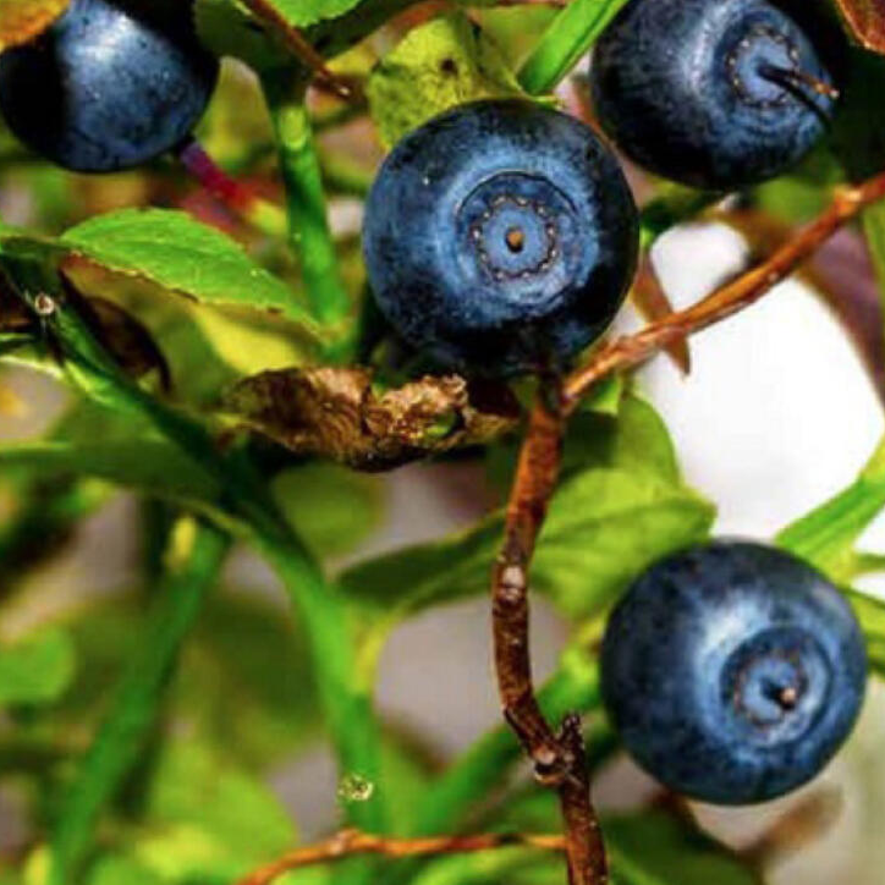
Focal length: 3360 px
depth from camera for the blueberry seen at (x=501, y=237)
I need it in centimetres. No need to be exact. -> 10 centimetres.
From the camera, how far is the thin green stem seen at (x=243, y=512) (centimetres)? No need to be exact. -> 11 centimetres.
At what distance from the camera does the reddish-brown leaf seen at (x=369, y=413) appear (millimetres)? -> 96 millimetres.
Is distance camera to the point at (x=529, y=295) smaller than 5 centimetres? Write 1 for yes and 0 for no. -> 0
